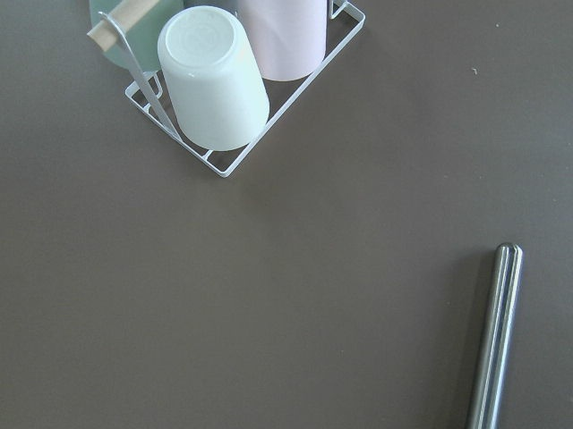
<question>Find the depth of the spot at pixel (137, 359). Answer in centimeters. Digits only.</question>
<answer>38</answer>
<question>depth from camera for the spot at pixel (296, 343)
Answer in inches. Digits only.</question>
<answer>15</answer>
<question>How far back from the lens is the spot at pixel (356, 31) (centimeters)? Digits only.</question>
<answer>45</answer>
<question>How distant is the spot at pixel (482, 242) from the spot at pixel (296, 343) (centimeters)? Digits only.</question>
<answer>21</answer>
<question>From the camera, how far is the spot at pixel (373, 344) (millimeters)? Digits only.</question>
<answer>388</answer>
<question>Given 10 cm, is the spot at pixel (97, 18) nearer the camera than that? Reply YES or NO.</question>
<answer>NO.</answer>
